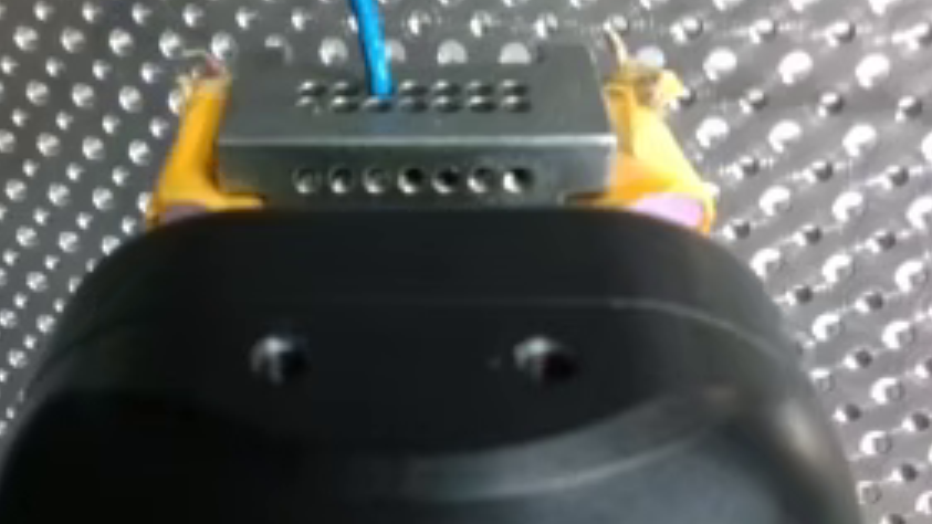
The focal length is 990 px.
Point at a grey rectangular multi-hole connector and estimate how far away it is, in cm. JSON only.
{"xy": [489, 134], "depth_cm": 11.8}
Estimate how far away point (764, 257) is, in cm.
30.9
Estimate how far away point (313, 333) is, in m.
0.08
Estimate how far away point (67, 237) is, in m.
0.40
